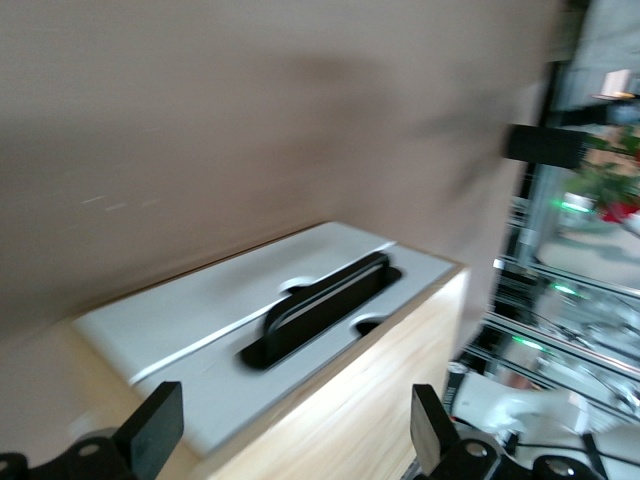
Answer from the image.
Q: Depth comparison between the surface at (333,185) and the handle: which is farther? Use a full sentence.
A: For the surface at (333,185) versus the handle, the deeper object is the surface at (333,185).
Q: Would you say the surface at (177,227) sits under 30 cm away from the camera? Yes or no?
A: no
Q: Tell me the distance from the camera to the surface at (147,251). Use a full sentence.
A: The surface at (147,251) sits 35.5 cm from the camera.
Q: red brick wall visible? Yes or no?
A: no
